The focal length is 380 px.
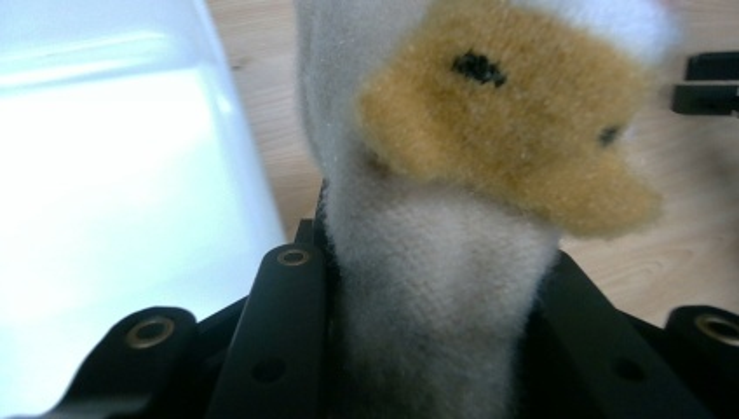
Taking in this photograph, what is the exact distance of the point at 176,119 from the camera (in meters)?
0.25

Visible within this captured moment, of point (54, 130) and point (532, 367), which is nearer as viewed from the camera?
point (532, 367)

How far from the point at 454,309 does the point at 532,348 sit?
0.059ft

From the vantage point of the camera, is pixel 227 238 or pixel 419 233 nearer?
pixel 419 233

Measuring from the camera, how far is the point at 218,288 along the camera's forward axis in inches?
9.56

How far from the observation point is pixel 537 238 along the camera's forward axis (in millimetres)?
61

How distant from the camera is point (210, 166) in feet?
0.82

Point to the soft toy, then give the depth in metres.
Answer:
(452,201), 0.061 metres

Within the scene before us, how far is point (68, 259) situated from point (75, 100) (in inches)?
3.87

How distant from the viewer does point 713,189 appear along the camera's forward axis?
35.6 cm

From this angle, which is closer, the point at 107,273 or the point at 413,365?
the point at 413,365

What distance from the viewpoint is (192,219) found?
0.799ft

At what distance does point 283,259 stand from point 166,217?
0.641 feet

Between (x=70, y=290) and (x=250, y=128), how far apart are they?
0.15 meters

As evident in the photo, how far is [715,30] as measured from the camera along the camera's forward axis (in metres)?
0.38

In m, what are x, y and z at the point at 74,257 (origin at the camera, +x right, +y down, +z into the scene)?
(-0.178, 0.029, 0.226)

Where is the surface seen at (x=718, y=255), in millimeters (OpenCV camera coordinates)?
(322, 42, 347)

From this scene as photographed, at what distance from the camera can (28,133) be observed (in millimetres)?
227
